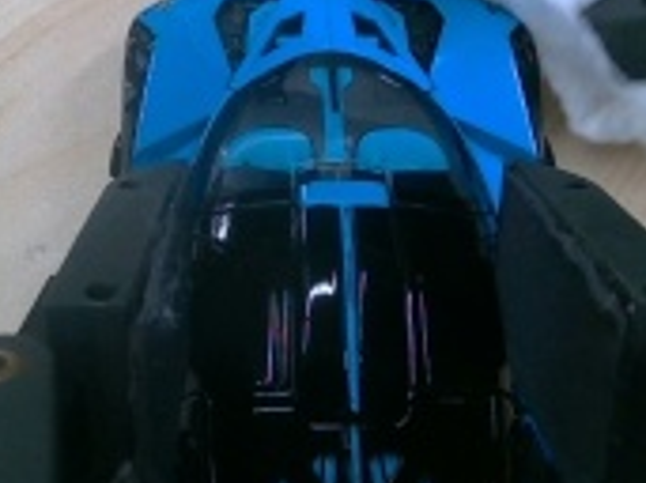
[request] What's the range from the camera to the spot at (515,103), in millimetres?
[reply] 115 mm
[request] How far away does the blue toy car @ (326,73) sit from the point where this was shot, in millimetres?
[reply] 117 mm
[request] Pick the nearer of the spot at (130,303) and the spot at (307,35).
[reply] The spot at (130,303)
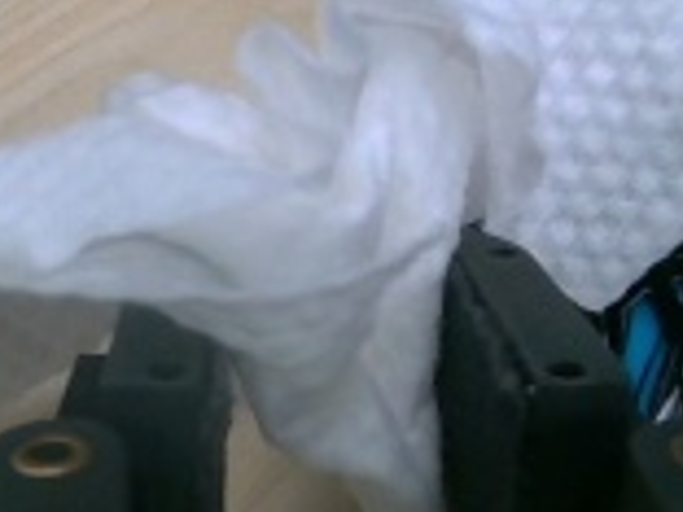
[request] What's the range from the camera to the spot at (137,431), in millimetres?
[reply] 72 mm
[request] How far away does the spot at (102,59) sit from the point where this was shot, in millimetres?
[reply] 165 mm
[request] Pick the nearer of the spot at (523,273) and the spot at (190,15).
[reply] The spot at (523,273)
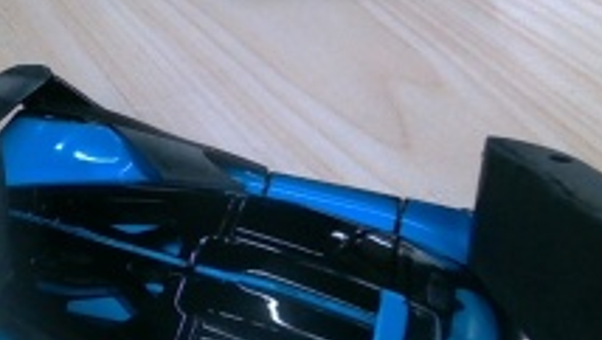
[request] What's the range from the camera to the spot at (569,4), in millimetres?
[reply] 188 mm
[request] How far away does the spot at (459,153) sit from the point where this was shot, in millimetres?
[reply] 153 mm
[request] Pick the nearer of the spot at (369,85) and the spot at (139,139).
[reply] The spot at (139,139)
